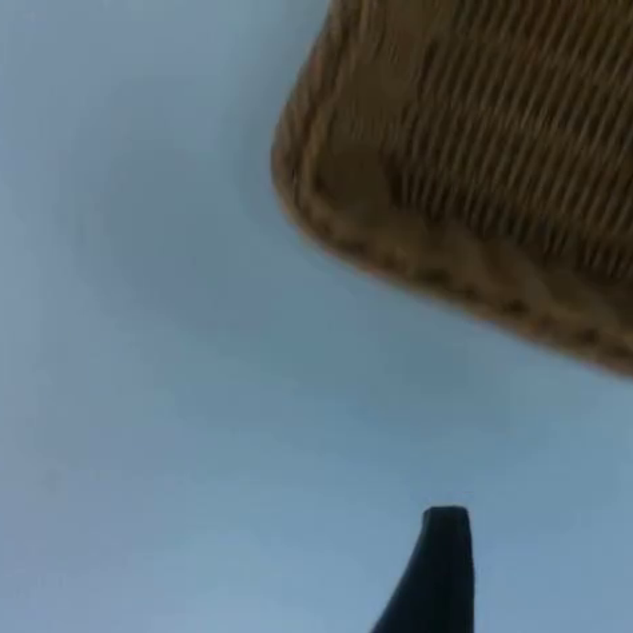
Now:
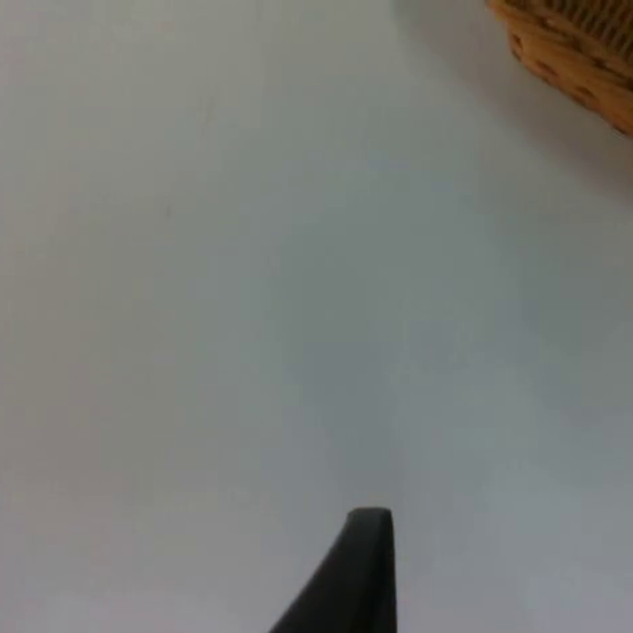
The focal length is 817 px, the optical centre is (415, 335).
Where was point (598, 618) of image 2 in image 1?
out of view
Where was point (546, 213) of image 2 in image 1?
[465, 381]
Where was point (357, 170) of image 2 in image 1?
[240, 383]
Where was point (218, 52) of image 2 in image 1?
[48, 281]
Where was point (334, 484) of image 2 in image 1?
out of view
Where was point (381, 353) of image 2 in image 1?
[317, 586]
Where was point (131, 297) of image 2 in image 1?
[42, 586]
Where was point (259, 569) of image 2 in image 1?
out of view
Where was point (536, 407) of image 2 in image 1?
[496, 607]
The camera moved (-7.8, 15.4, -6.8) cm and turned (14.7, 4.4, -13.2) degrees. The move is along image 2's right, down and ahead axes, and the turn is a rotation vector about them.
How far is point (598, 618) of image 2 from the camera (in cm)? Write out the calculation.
In image 1: out of view, so can't triangulate
Estimated depth ≈ 33.5 cm
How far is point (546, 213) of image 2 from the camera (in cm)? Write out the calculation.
In image 1: (465, 381)
Lens distortion: small
With the camera's turn undone = (465, 381) rotated by (-14.7, -4.4, 13.2) degrees = (366, 601)
Parallax in y = 601 - 213 = 388 px
Pixels from centre = 601 - 335 = 266 px
Depth = (focal length · move down - pixels from centre · move ahead) / parallax = (817 · 15.4 - 266 · (-6.8)) / 388 = (12581.8 - (-1808.8)) / 388 = 14390.6 / 388 = 37.1 cm
